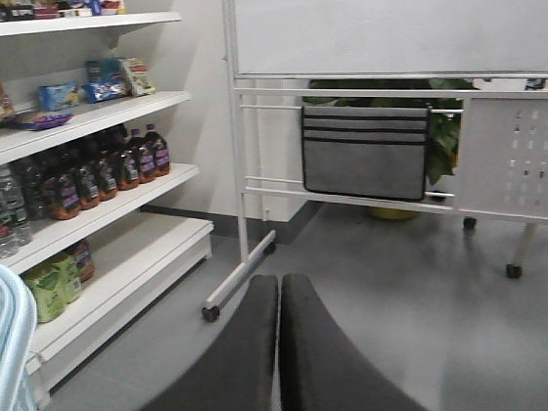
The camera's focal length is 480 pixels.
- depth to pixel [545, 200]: 1.17m.
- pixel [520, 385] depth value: 1.24m.
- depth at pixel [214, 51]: 1.76m.
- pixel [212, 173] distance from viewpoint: 2.22m.
